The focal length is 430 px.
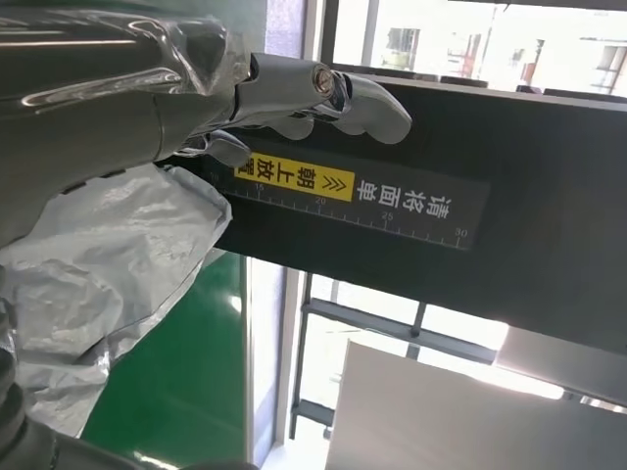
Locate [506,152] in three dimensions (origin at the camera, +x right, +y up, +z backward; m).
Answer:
(0.109, 0.047, -0.245)

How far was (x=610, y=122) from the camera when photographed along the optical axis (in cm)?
22.3

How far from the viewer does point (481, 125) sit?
24.5 cm

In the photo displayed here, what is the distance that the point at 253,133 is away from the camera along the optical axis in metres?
0.300

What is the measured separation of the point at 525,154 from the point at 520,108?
2.6 cm

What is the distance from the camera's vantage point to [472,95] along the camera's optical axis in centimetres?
24.1

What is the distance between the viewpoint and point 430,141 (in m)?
0.257

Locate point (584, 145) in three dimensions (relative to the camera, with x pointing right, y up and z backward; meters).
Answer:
(0.145, 0.048, -0.230)

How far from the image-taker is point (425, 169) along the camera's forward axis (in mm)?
264

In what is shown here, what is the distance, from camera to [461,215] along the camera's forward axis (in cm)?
26.7

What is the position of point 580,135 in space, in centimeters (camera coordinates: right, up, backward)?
(14.2, 5.3, -22.9)

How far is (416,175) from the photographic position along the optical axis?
26.7cm

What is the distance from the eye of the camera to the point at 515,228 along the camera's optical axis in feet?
0.847
